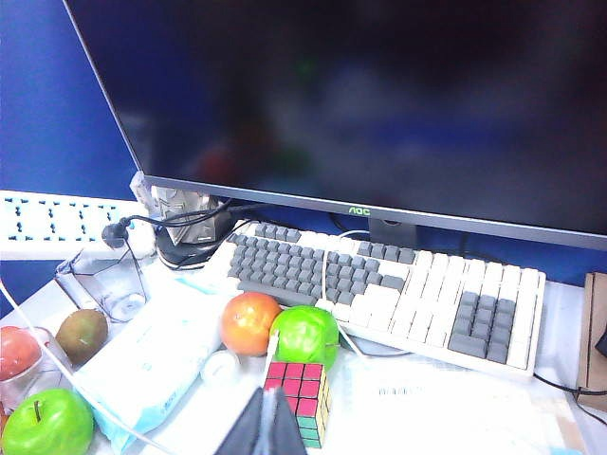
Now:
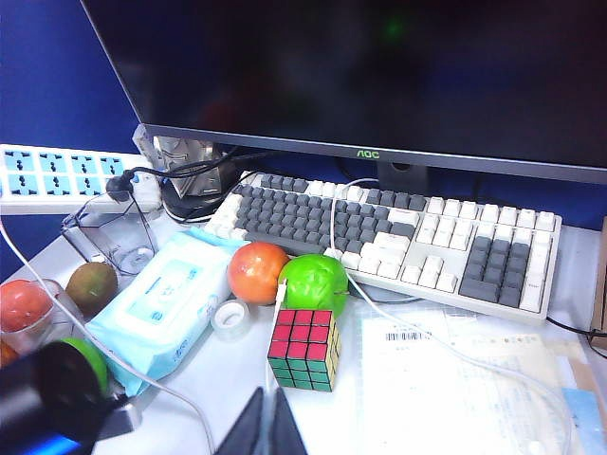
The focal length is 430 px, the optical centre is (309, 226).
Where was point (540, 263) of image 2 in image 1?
[525, 319]
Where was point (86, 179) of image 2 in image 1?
[83, 226]
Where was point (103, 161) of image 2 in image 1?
[100, 208]
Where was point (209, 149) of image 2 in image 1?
[205, 198]
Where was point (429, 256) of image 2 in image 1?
[418, 309]
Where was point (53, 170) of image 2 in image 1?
[51, 216]
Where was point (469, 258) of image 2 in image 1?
[457, 312]
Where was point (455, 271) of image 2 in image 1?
[444, 325]
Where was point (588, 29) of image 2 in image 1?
[562, 108]
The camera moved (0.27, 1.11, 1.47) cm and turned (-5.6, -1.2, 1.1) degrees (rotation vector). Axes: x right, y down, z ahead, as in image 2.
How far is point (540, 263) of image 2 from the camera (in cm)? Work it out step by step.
Same point in image 1: (525, 319)
Lens distortion: small
Corrected for the turn = (525, 319) rotated by (5.6, 1.2, -1.1) degrees = (534, 272)
Shift in y = 272 - 263 = 9 px, too small to triangulate
Depth by eye ~ 44.9 cm
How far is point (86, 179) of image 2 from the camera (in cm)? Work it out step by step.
Same point in image 1: (83, 226)
Lens distortion: small
Corrected for the turn = (83, 226) rotated by (5.6, 1.2, -1.1) degrees = (93, 188)
Shift in y = 188 - 179 = 9 px, too small to triangulate
Depth by eye ~ 65.4 cm
